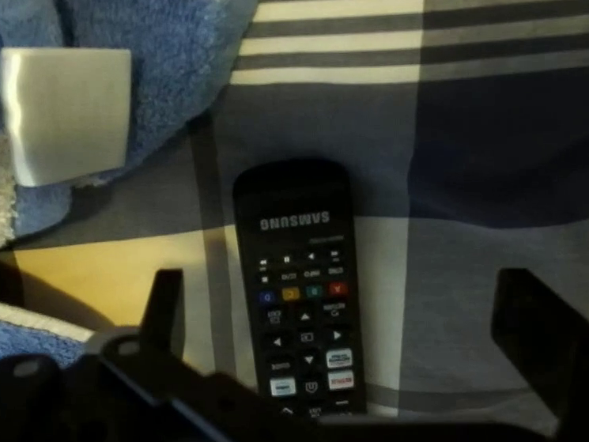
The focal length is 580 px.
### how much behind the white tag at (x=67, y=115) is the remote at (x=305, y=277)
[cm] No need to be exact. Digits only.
7

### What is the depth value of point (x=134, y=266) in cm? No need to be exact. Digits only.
23

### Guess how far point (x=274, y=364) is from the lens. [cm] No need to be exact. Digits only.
23

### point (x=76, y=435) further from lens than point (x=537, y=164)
no

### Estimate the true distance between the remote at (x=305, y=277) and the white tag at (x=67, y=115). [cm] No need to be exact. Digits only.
10

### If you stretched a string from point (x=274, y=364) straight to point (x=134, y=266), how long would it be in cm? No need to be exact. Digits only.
7

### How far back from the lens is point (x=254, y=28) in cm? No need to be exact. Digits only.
18

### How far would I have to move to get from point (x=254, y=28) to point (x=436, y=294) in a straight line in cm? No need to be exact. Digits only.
12

